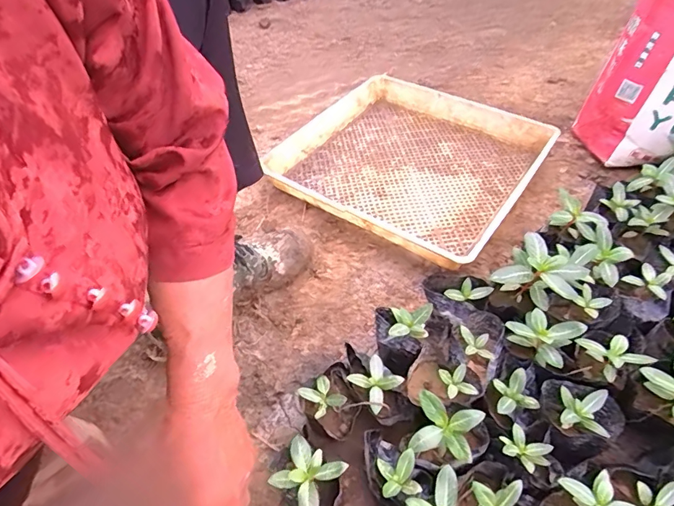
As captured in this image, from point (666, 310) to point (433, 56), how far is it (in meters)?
0.93

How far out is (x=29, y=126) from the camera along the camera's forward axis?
192 millimetres

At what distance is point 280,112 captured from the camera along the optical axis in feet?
3.42

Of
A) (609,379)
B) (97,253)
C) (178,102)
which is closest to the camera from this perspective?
(97,253)

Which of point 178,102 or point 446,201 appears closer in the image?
point 178,102

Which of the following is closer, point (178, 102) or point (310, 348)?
point (178, 102)

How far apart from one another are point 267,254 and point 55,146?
0.46 metres

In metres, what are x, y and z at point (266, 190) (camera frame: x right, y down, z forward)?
(-0.137, -0.120, 0.843)

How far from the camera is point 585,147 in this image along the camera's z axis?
0.88 m

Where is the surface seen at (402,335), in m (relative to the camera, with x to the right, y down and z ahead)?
(0.079, 0.100, 0.528)

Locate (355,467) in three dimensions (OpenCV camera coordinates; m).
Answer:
(0.022, 0.245, 0.499)

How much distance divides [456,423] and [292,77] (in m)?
0.98

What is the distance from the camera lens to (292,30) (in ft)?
4.45

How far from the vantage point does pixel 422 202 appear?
80.3 cm

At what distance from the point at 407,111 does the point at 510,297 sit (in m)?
0.58

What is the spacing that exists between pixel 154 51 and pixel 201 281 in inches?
6.41

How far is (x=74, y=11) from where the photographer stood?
19.7 cm

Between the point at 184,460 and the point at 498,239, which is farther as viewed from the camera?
the point at 498,239

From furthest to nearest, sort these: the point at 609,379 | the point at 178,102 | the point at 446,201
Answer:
the point at 446,201, the point at 609,379, the point at 178,102

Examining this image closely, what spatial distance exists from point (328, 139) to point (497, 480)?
0.71 meters

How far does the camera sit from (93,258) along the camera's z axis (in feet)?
0.69

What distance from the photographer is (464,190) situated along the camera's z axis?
82.7 cm

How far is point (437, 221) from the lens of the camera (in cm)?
76.6
